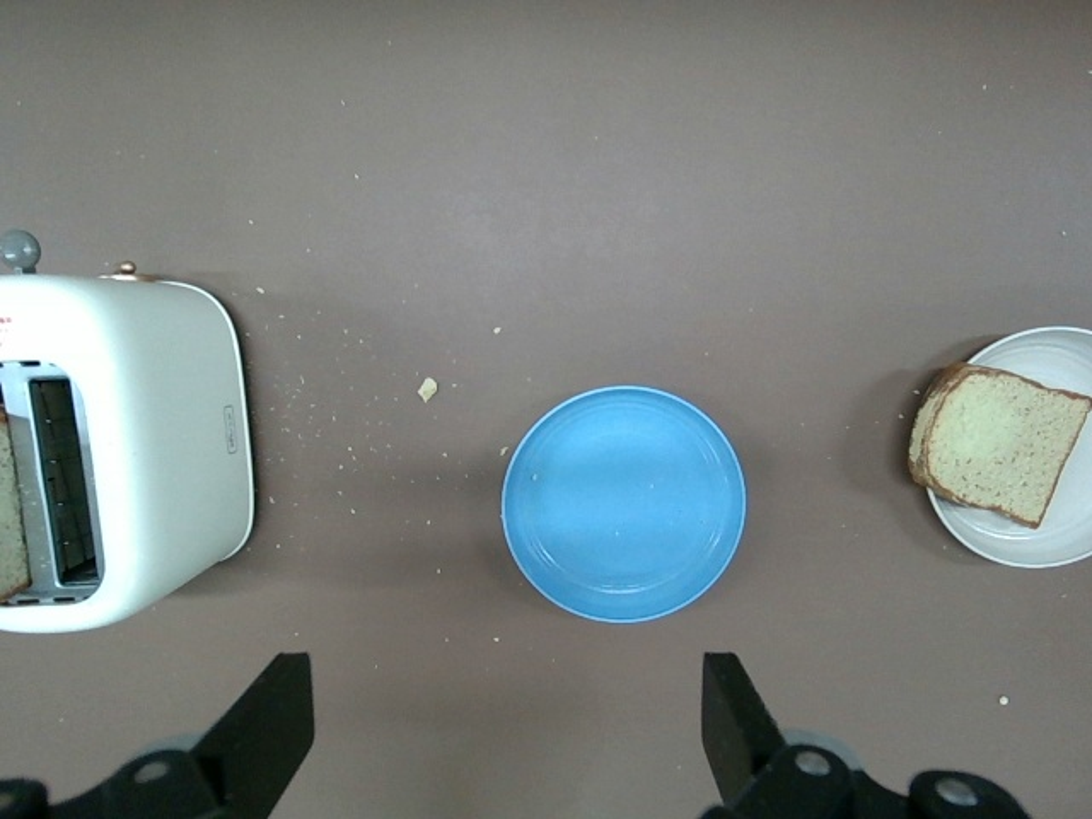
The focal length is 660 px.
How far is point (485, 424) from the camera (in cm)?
55.2
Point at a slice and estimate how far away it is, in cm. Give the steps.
Location: (995, 434)
Edges: (972, 505), (1016, 376)
Apparent size = √((1016 − 972)² + (505 − 376)²) = 136 px
True size ≈ 10.6 cm
Depth = focal length × true size / apparent size = 660 × 10.6 / 136 = 51.4 cm
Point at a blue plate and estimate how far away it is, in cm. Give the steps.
Location: (623, 502)
Edges: (502, 504), (744, 504)
Apparent size = 744 − 502 = 242 px
True size ≈ 19.8 cm
Depth = focal length × true size / apparent size = 660 × 19.8 / 242 = 54.0 cm
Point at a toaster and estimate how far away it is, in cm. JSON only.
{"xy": [123, 362], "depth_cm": 39.6}
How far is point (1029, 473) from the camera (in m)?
0.527
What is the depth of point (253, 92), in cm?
51.7
